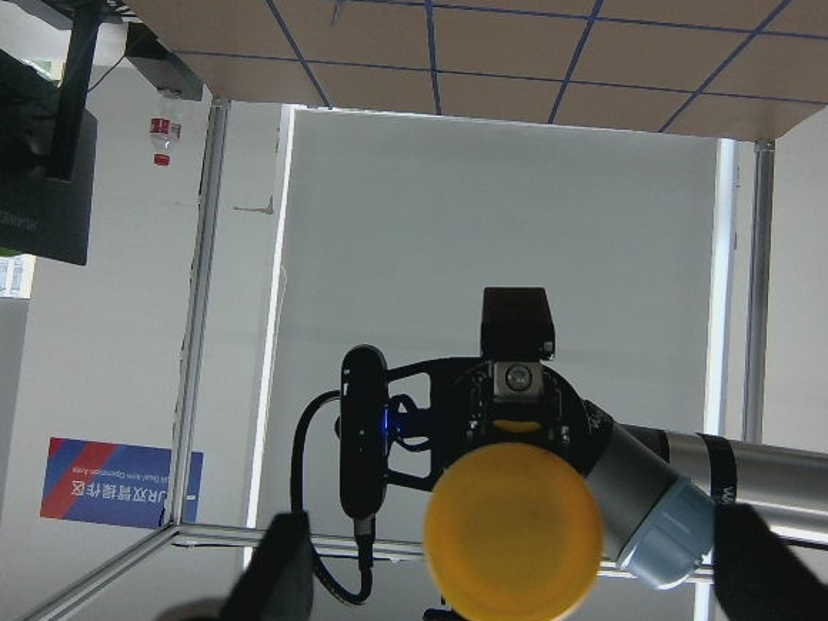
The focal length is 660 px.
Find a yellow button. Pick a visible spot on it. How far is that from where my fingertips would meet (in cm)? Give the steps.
Where the fingertips would meet: pixel (508, 523), depth ≈ 16.0 cm
Yellow button: pixel (511, 518), depth ≈ 27.0 cm
Forward = object depth - fingertip depth = 27.0 - 16.0 = 11.0 cm
Right of the fingertips ≈ 0.9 cm
Down from the fingertips ≈ 3.8 cm
Total distance = sqrt(forward^2 + right^2 + down^2) = sqrt(11.0^2 + 0.9^2 + 3.8^2) = 11.7 cm
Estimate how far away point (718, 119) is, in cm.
132.6
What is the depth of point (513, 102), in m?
1.326
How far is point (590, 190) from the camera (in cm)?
249.6
